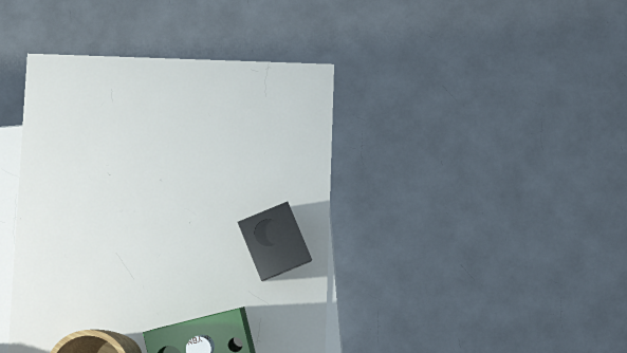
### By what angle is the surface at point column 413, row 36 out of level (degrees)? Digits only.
0

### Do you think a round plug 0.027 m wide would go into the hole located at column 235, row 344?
no

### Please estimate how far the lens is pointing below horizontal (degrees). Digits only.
80

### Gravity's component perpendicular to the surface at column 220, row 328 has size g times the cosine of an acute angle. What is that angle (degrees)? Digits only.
0

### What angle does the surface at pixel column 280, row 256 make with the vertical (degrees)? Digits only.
90

